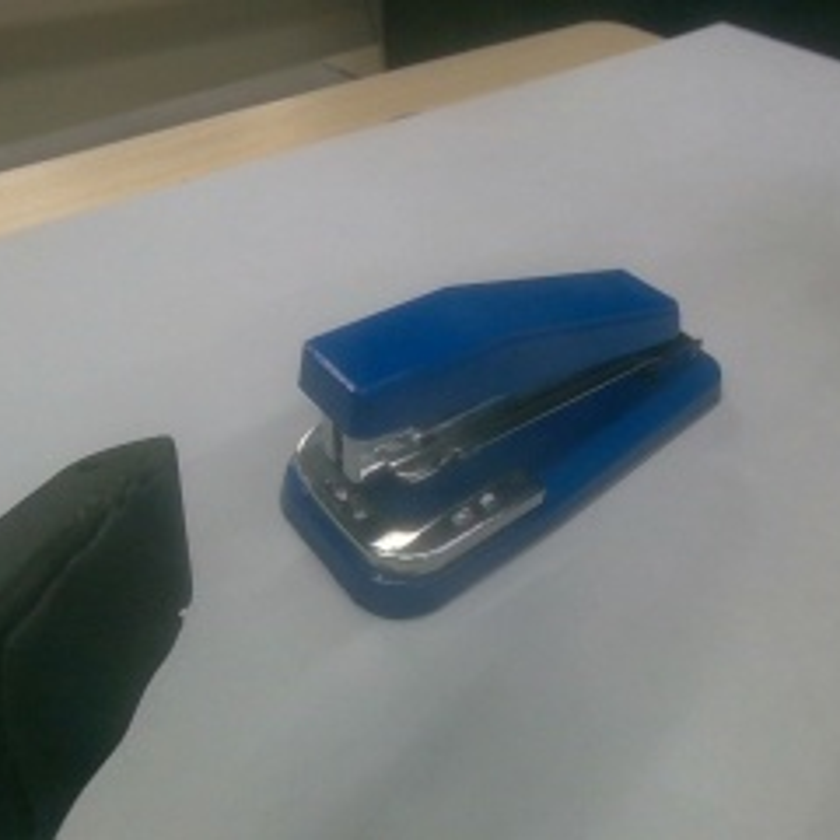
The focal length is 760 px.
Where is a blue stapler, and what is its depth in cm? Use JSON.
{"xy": [502, 390], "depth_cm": 17.8}
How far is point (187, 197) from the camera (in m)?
0.315
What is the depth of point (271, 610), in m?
0.178
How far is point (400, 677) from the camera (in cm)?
16.7
